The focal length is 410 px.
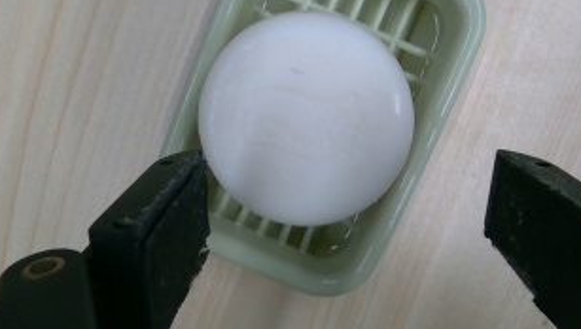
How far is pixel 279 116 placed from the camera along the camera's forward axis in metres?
0.117

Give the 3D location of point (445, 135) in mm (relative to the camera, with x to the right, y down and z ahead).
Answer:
(64, -12, 165)

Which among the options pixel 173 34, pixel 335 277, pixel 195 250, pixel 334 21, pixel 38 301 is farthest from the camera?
pixel 173 34

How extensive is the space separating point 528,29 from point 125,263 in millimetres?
164

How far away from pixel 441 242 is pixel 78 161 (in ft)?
0.521

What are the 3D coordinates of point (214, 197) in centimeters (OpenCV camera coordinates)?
(-2.9, 1.3, 16.0)

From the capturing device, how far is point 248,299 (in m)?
0.184

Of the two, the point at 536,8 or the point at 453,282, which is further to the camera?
the point at 453,282

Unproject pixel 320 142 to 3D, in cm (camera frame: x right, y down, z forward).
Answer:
(0.9, -0.6, 11.7)

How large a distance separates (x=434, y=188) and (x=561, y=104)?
61 millimetres

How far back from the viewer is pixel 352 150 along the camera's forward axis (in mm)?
117

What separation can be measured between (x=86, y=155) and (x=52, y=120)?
0.021 meters

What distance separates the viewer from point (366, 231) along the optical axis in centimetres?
14.2

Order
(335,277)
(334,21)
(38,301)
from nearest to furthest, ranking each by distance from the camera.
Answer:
1. (38,301)
2. (334,21)
3. (335,277)

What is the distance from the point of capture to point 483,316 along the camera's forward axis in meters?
0.176

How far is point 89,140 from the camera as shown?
179 mm

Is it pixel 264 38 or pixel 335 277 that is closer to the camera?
pixel 264 38

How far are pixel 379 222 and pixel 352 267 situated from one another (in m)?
0.019

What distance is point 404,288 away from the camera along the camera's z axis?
17.7 centimetres

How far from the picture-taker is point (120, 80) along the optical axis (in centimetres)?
17.3

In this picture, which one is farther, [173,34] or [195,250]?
[173,34]

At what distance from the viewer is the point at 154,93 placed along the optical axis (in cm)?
17.3

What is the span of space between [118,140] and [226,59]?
83mm
